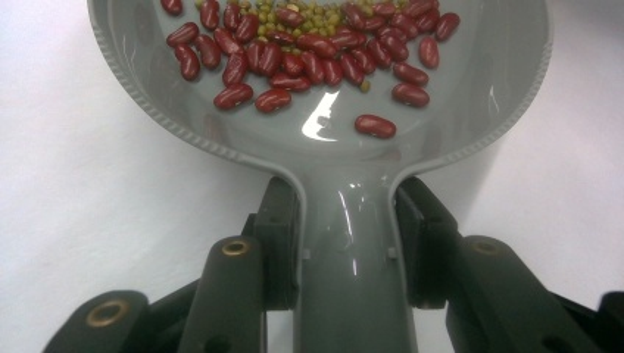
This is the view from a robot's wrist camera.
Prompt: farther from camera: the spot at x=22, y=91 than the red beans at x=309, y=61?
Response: yes

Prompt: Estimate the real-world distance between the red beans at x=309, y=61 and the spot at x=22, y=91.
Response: 5.8 inches

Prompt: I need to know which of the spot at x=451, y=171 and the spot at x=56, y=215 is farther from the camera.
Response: the spot at x=451, y=171

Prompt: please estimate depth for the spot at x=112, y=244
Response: 5.2 inches

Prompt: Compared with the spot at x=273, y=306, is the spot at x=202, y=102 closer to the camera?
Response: no

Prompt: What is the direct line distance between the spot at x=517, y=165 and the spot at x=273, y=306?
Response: 6.1 inches

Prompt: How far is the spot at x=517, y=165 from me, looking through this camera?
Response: 6.6 inches

